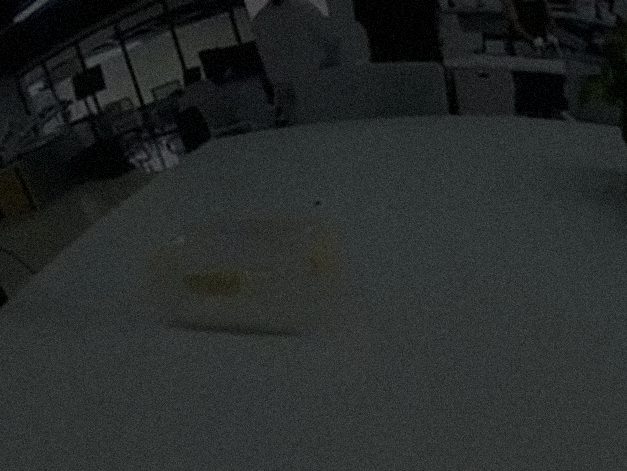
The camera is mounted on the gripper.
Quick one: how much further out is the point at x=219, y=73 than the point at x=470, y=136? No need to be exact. Approximately 173 centimeters.
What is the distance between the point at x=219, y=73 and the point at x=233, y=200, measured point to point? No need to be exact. Best guess: 217 centimeters.
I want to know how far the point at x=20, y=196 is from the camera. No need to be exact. Roughly 377 centimeters from the viewpoint.
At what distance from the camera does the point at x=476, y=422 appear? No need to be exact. Estimated at 26 centimeters.
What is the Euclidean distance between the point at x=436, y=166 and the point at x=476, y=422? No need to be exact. It's about 54 centimeters.
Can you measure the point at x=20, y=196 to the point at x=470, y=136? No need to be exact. Around 458 centimeters, point to point.
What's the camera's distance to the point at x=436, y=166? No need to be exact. I'd say 73 centimeters.
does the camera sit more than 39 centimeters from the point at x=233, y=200 Yes
